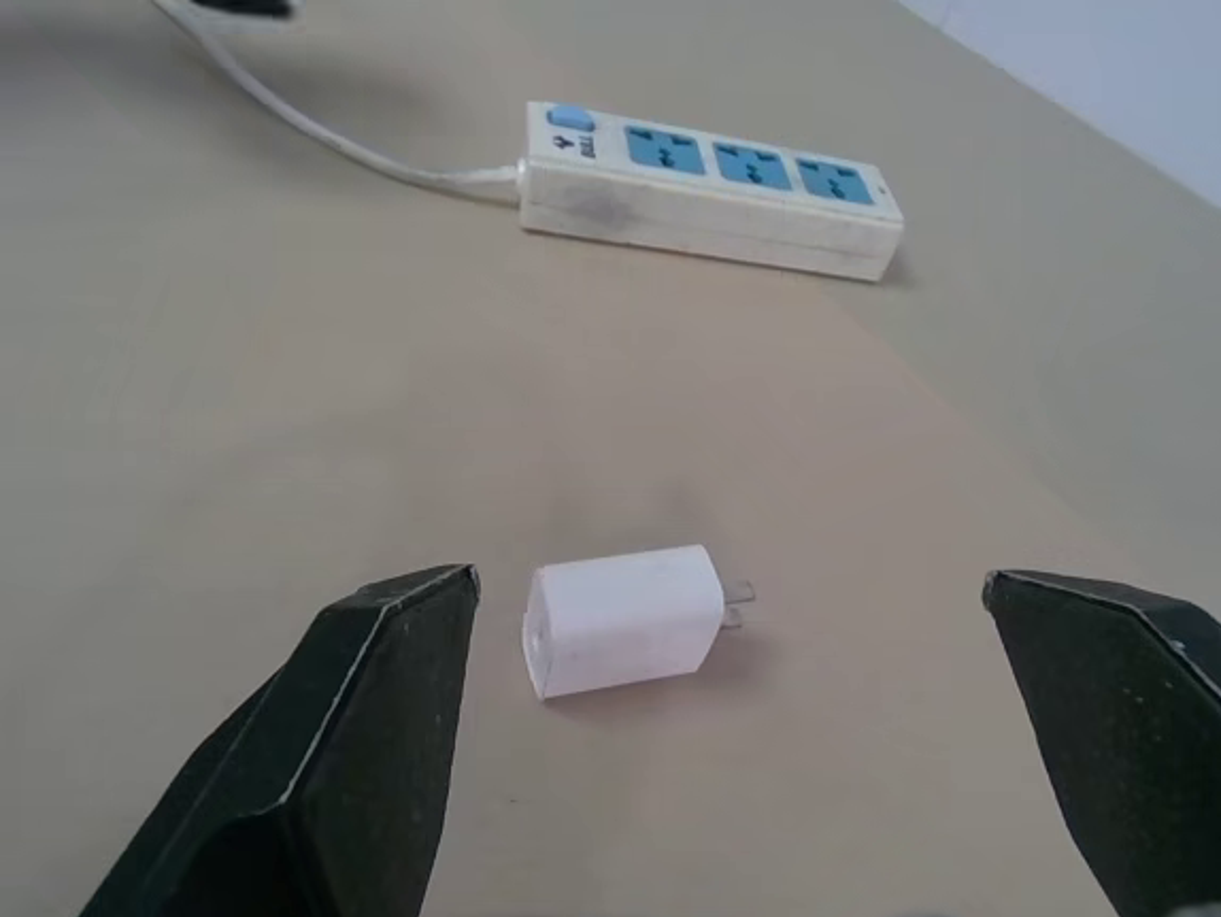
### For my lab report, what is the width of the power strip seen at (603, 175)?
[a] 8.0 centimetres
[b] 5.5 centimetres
b

